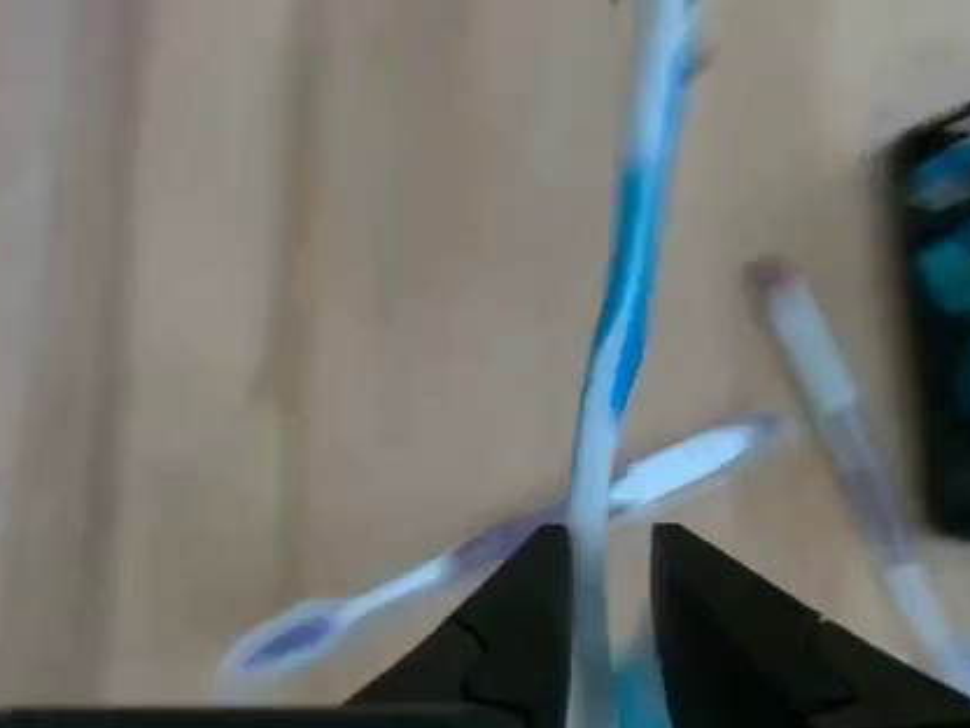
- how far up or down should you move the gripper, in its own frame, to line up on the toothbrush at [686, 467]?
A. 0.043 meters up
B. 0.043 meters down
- B.
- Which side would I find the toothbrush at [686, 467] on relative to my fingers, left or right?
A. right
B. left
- A.
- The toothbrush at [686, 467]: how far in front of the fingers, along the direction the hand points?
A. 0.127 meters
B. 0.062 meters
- A.
